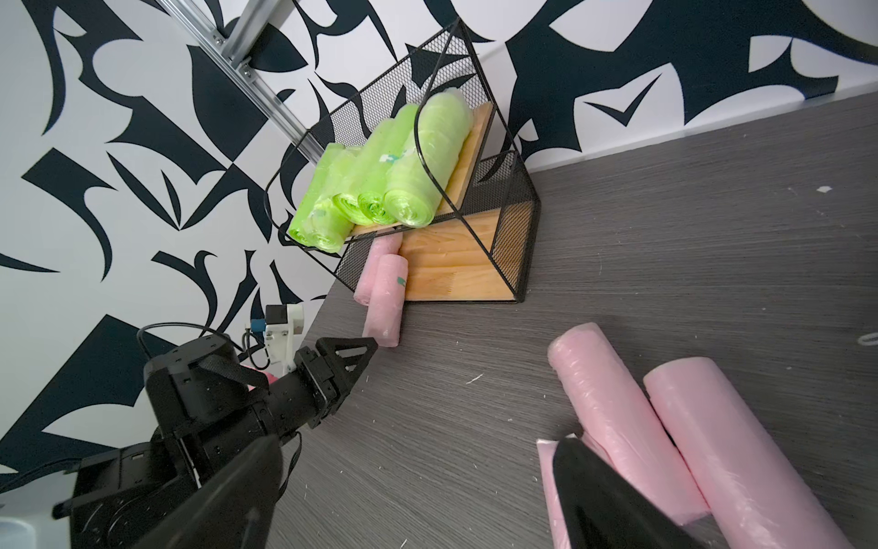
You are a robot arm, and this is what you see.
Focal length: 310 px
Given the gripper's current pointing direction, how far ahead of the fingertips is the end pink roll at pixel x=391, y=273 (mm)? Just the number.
379
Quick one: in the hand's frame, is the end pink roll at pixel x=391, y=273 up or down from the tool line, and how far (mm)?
126 down
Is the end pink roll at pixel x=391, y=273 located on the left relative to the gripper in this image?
Yes
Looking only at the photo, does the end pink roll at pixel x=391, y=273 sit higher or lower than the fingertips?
Higher
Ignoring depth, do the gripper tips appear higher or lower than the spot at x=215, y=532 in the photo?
Higher
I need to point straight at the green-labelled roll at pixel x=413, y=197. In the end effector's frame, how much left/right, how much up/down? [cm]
1.1 left, then 2.4 up
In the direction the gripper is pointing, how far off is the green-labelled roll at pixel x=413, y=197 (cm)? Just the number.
21.5
